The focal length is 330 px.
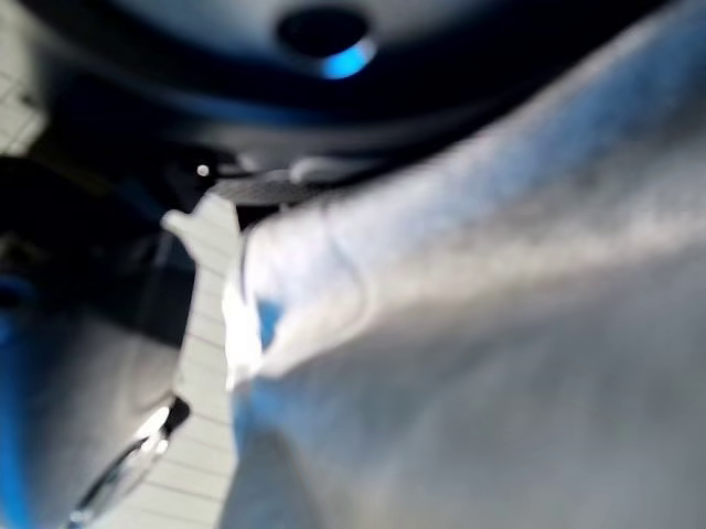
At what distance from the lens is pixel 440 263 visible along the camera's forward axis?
0.06 m

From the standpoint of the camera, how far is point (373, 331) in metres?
0.07

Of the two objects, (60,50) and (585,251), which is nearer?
(60,50)

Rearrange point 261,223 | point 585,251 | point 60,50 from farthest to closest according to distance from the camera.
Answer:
point 261,223 > point 585,251 > point 60,50

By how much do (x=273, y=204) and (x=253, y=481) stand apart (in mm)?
58

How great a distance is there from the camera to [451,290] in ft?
0.21

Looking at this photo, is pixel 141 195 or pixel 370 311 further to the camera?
pixel 370 311

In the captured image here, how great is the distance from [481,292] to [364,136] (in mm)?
35

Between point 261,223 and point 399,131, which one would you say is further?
point 261,223

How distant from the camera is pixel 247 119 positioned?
0.05 m

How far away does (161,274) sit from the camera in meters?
0.05

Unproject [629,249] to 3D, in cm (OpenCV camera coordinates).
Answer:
(4.4, -0.4, 5.3)

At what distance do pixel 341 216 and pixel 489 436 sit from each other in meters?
0.05

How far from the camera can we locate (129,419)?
0.05 m

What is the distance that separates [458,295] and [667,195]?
0.04 meters

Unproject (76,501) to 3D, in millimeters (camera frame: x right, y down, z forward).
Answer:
(-37, 31, 44)

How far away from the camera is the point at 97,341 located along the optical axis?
0.144ft

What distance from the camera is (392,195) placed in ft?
0.23

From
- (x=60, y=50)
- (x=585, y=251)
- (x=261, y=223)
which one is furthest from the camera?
(x=261, y=223)

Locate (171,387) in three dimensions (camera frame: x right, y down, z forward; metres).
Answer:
(-0.029, 0.018, 0.052)

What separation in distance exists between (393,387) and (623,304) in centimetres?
4.0

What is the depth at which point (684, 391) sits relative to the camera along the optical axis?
4.4 cm
